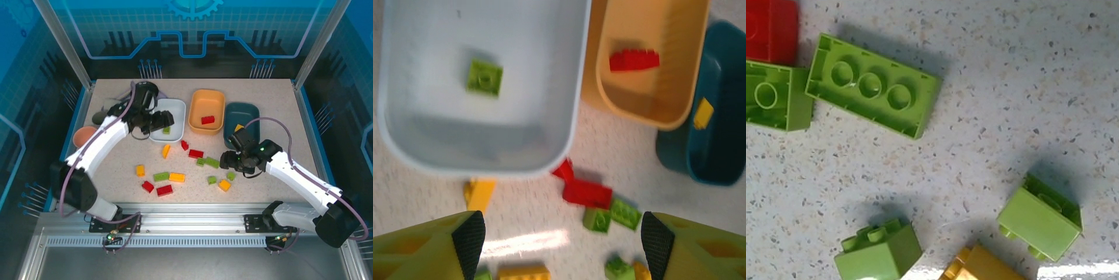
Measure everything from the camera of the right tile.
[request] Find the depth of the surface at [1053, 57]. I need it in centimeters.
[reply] About 18.7 centimeters
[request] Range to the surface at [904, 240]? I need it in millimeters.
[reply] About 205 millimeters
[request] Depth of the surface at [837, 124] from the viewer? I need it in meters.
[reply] About 0.225 meters
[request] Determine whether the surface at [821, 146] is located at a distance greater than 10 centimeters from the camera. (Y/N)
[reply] Y
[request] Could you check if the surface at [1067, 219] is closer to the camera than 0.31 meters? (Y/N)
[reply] Y
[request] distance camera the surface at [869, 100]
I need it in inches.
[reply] About 8.0 inches
